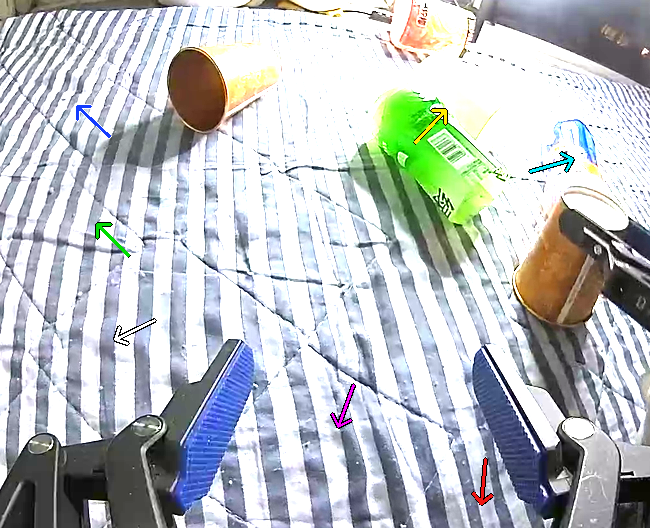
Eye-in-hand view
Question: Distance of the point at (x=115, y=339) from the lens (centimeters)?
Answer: 20.7cm

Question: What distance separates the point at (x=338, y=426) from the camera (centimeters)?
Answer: 20.6cm

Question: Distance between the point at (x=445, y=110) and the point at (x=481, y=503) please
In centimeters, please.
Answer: 29.1cm

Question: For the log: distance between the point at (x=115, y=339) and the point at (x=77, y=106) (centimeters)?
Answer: 25.0cm

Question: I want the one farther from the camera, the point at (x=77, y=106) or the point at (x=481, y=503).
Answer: the point at (x=77, y=106)

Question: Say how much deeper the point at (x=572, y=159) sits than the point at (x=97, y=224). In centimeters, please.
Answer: 7.4cm

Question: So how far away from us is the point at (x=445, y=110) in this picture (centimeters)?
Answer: 30.0cm

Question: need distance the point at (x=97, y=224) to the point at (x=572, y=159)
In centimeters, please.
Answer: 41.2cm

